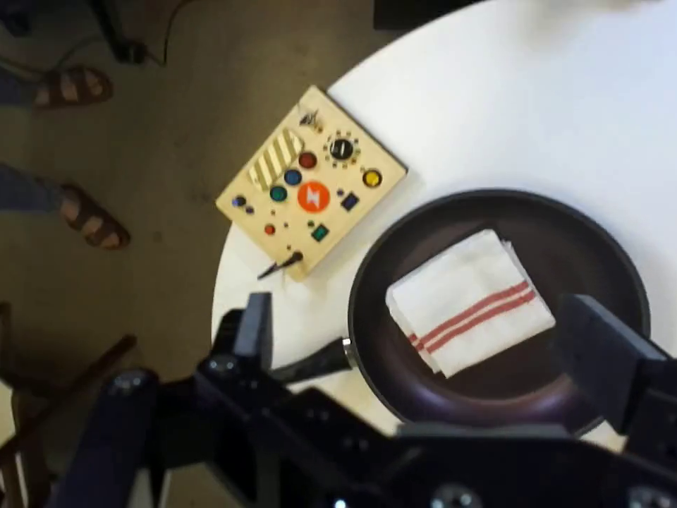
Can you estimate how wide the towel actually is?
15.7 cm
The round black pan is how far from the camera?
57.5 cm
